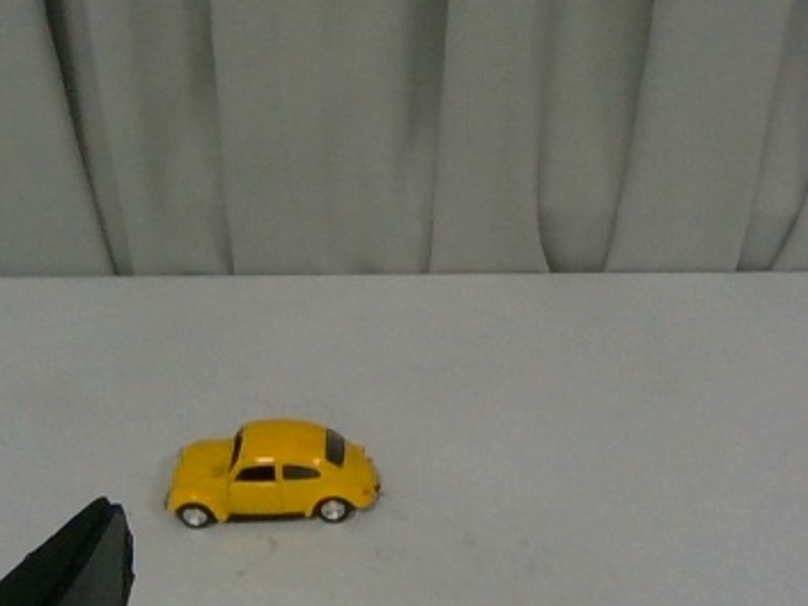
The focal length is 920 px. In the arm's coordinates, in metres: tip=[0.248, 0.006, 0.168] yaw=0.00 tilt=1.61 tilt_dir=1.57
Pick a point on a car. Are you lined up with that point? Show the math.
Car: pixel (283, 467)
Spot straight below the gripper: below the picture
Gap right in the picture ≈ -0.059 m
Gap up in the picture ≈ 0.261 m
Picture right, in the arm's axes = (cos(yaw), sin(yaw)) = (cos(0.00), sin(0.00)) = (1.000, 0.000)
Picture up, in the arm's axes = (-sin(yaw), cos(yaw)) = (0.000, 1.000)
Move = gap right × picture right + gap up × picture up = -0.059 × (1.000, 0.000) + 0.261 × (0.000, 1.000) = (-0.059, 0.261) m
New position = tip + move = (0.248, 0.006) + (-0.059, 0.261) = (0.189, 0.267) m
Distance to move = √((-0.059)² + 0.261²) = 0.268 m
Lined up (within 0.02 m)? 0.268 ≥ 0.02, so no
